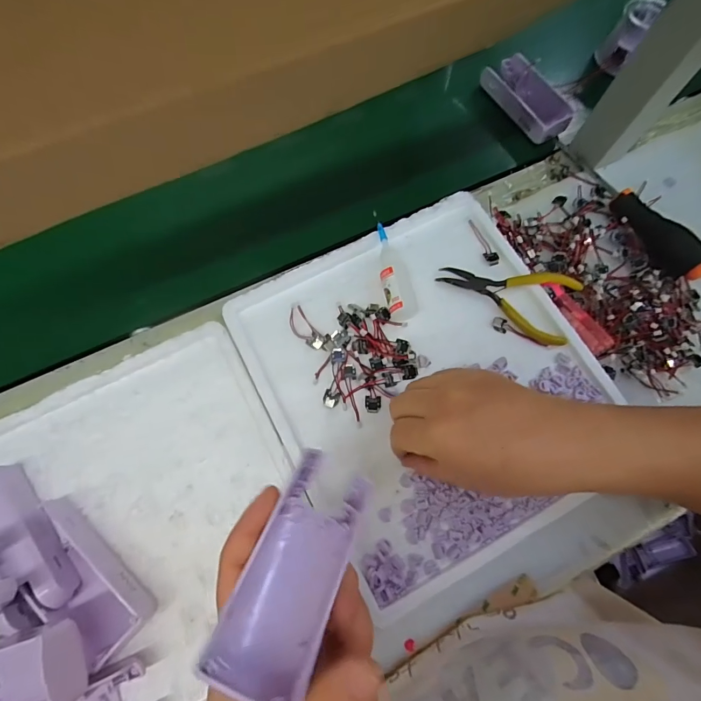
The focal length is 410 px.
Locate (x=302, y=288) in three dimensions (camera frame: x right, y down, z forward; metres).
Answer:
(-0.042, -0.054, 0.357)

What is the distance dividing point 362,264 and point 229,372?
14.7 cm

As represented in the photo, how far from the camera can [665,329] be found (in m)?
0.350

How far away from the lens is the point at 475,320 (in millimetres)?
349

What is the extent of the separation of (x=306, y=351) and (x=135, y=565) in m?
0.198

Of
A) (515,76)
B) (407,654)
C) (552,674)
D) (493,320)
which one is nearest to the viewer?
(552,674)

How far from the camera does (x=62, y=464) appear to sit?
0.316 m

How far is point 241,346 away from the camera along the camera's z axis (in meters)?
0.336

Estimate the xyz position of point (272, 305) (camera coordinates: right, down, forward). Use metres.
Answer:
(-0.067, -0.039, 0.351)

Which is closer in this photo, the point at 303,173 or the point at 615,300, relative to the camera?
the point at 615,300

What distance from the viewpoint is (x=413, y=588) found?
289 mm

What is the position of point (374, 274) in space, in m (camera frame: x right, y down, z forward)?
(0.021, -0.066, 0.357)

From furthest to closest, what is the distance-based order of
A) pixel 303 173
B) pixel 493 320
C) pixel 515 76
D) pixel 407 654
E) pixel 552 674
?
1. pixel 515 76
2. pixel 303 173
3. pixel 493 320
4. pixel 407 654
5. pixel 552 674

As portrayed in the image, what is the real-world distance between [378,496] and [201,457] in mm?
140

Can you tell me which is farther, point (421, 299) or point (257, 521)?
point (421, 299)

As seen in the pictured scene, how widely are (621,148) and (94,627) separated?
599 mm

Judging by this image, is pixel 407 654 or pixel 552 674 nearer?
pixel 552 674

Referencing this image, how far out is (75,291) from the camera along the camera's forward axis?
42.2 cm

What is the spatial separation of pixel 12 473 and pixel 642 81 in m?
0.585

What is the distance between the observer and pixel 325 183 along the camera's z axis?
0.422m

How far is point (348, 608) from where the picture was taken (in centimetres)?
19.8

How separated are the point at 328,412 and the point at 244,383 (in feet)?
0.233

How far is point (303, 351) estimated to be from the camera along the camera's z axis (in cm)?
34.2
